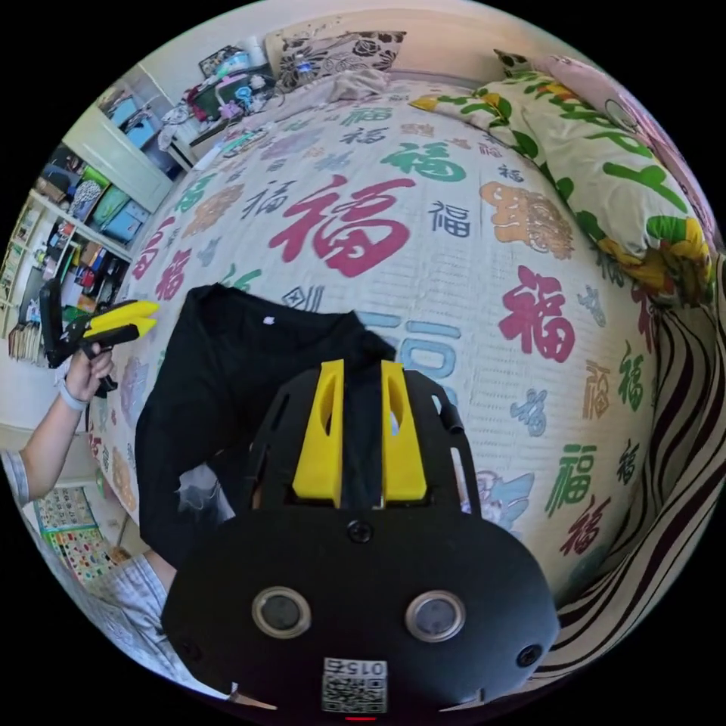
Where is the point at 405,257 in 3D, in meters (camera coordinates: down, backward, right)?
(-0.130, -0.227, 0.049)

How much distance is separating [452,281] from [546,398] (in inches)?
6.78

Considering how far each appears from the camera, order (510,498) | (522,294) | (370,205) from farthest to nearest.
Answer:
(370,205) → (522,294) → (510,498)

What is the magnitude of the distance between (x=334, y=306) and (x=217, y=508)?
0.323 m

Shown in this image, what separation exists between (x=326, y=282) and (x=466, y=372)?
185 mm

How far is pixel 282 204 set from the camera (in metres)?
0.275

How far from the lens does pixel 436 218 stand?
0.232m

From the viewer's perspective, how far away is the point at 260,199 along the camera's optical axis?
29.1 centimetres

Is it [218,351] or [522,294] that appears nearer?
[522,294]

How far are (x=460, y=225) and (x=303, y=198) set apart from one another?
0.796 ft

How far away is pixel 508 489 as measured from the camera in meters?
0.179

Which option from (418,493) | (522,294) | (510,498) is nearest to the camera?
(418,493)

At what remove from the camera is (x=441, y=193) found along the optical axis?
0.239 meters

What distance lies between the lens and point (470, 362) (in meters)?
0.204

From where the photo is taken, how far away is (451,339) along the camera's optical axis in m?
0.210

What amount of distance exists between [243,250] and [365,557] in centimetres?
37.5

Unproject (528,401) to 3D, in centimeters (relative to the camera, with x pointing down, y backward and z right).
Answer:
(3.6, -18.9, 18.0)

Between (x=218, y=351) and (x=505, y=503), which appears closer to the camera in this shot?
(x=505, y=503)

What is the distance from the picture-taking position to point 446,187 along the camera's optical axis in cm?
24.0

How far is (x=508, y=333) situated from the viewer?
20.2 cm

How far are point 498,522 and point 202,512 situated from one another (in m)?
0.409

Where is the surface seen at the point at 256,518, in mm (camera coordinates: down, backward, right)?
(40, -45, -29)

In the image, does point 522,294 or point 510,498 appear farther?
point 522,294
